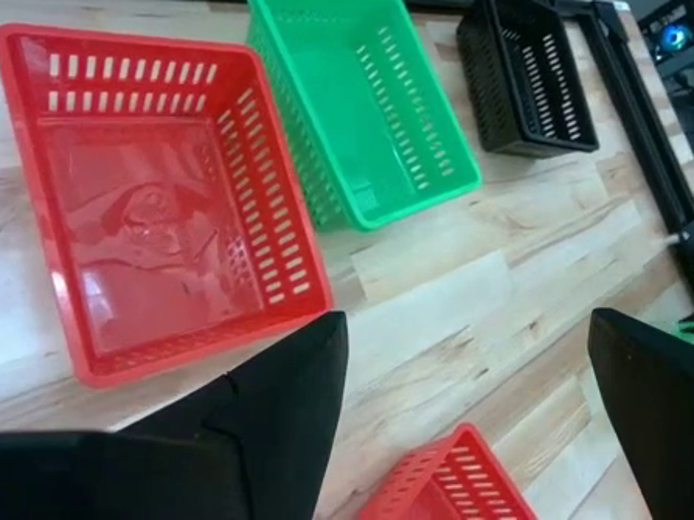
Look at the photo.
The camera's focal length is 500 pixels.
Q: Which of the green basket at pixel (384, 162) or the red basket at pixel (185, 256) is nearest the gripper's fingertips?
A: the red basket
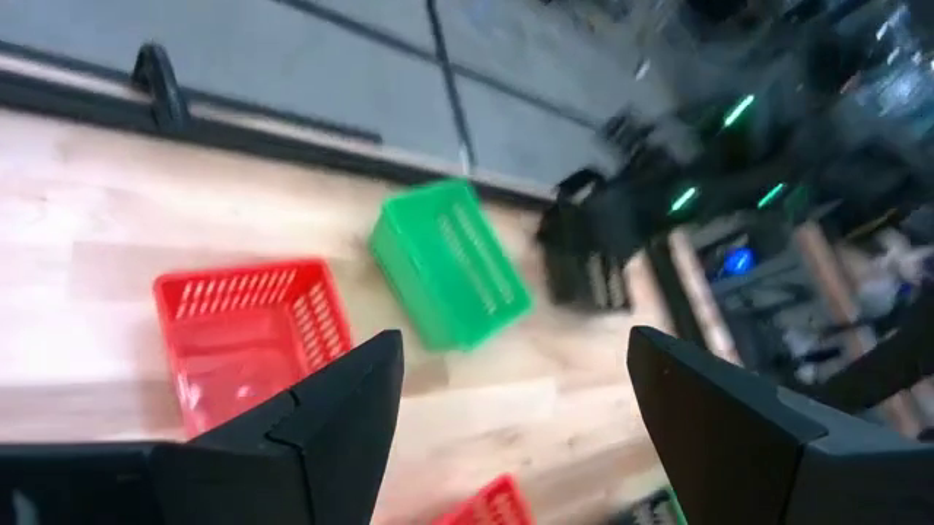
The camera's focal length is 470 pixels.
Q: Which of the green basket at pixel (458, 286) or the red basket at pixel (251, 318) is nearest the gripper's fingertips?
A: the red basket
